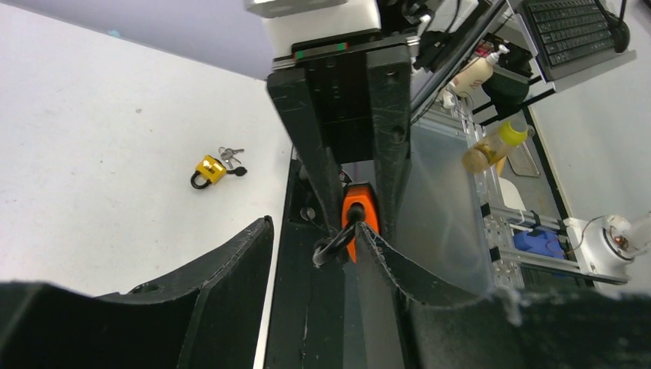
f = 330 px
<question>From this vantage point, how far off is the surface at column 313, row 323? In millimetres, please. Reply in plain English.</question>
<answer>Seen from the camera, the surface at column 313, row 323 lies at a depth of 576 millimetres.</answer>
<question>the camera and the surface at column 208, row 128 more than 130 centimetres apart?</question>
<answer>No.</answer>
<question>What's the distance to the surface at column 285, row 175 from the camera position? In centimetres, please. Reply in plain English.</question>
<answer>The camera sees the surface at column 285, row 175 at a depth of 70.4 centimetres.</answer>
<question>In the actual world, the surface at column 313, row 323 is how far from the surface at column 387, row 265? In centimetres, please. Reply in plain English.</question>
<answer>The 3D distance between the surface at column 313, row 323 and the surface at column 387, row 265 comes to 53.0 centimetres.</answer>
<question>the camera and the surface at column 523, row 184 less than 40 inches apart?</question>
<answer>No.</answer>
